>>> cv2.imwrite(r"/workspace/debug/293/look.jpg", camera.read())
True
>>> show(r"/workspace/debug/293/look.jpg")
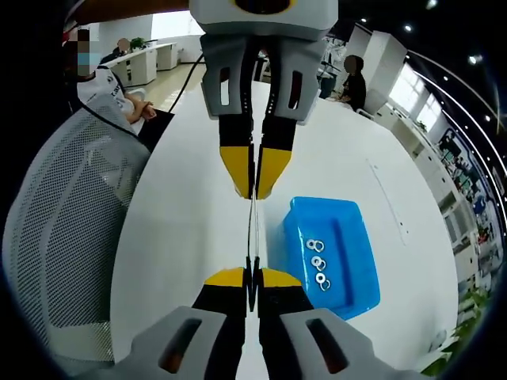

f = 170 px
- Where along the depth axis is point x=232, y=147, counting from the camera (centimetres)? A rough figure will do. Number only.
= 11
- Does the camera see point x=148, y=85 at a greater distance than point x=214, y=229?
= yes
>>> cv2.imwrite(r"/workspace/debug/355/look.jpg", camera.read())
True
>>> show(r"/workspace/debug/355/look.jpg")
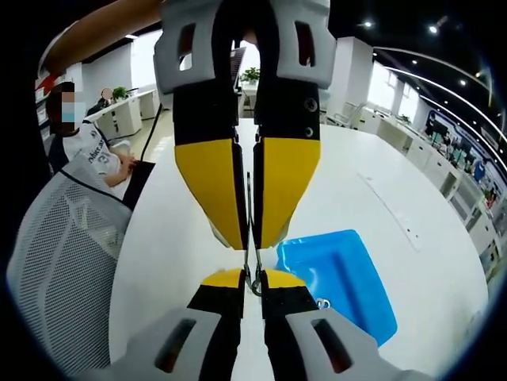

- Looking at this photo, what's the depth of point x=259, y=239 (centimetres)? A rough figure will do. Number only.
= 7
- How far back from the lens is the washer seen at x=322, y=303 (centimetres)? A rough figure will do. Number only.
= 17
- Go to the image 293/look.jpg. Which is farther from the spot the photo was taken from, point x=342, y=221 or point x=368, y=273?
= point x=342, y=221
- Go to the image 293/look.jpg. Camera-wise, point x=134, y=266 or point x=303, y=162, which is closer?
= point x=134, y=266
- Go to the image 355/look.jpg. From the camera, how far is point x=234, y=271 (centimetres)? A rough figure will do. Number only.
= 10
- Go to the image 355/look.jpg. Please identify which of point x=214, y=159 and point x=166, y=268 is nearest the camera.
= point x=214, y=159
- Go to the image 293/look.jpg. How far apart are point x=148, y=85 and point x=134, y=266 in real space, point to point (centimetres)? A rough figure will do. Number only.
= 353
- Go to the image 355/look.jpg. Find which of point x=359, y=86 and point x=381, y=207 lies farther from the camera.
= point x=359, y=86
